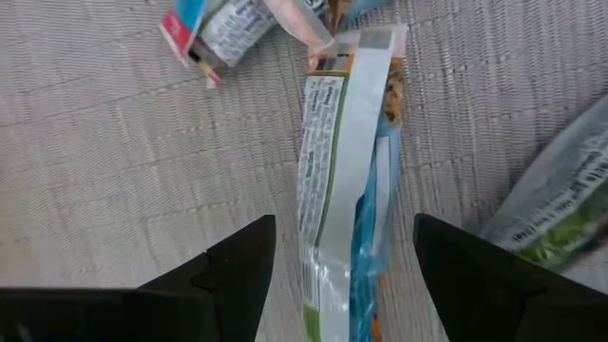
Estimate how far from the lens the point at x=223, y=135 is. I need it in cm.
Approx. 13.6 cm.
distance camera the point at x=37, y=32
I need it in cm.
Approx. 13.5 cm.
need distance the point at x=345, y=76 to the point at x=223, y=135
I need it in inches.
Approx. 2.3 in.
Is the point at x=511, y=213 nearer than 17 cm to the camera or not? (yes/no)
Yes.
